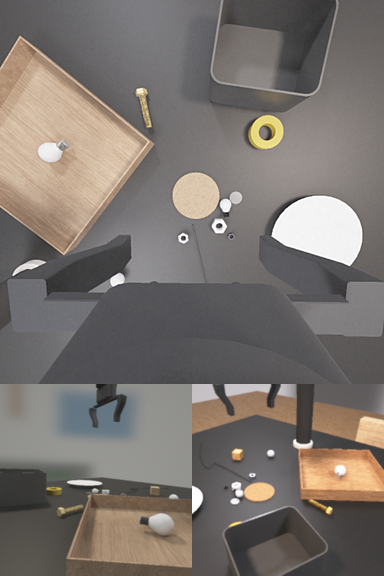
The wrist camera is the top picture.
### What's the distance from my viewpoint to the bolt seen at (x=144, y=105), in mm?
377 mm

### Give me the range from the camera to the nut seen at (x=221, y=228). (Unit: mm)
408 mm

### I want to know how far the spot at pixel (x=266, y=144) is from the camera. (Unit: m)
0.374 m

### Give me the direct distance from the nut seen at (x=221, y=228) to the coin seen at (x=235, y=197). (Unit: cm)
7.0 cm

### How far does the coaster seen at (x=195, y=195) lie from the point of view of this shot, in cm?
40.6 cm

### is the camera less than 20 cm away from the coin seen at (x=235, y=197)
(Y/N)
N

